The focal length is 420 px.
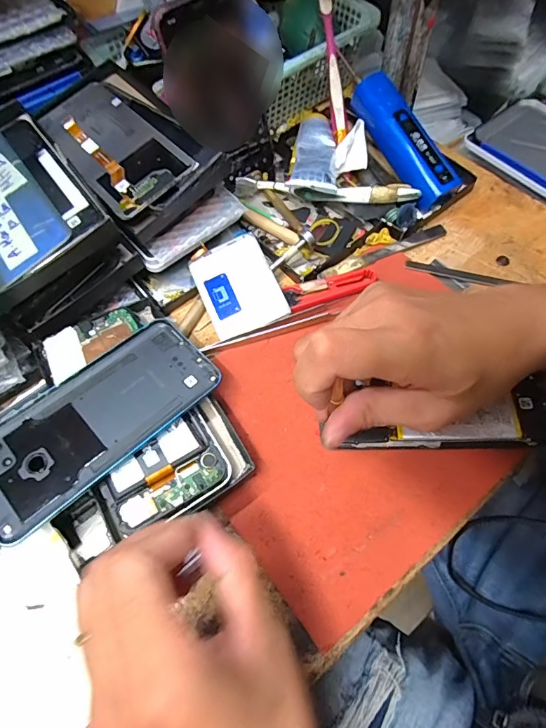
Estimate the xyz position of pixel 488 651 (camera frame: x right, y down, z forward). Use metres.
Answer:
(0.190, 0.254, 0.370)

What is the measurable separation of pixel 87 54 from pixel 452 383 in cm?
47.2

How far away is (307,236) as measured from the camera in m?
0.355

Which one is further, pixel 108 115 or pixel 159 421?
pixel 108 115

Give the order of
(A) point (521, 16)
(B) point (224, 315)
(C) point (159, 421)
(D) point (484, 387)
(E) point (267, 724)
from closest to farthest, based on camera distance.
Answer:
(E) point (267, 724), (D) point (484, 387), (C) point (159, 421), (B) point (224, 315), (A) point (521, 16)

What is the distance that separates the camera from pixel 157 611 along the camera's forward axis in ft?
0.488

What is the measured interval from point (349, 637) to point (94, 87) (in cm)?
47.4

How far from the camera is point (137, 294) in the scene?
0.362 metres

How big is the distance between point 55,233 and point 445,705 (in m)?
0.442

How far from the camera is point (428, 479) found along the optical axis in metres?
0.286

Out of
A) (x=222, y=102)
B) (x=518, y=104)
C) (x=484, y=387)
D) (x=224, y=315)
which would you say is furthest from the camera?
(x=518, y=104)

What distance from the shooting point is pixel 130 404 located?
288 mm

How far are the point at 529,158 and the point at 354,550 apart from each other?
42.5 centimetres

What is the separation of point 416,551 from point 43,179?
37.6 centimetres

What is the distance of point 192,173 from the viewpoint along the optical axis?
318 mm

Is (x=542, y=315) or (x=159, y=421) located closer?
(x=542, y=315)

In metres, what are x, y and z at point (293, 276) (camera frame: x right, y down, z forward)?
(0.018, -0.077, 0.369)

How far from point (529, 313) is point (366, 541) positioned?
0.169m

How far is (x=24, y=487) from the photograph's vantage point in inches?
10.09

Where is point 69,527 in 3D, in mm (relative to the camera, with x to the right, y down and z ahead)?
(-133, 107, 274)

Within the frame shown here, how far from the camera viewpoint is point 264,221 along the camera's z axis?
15.41 inches

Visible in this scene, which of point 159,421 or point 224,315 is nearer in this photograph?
point 159,421

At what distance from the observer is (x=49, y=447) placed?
27.1 centimetres
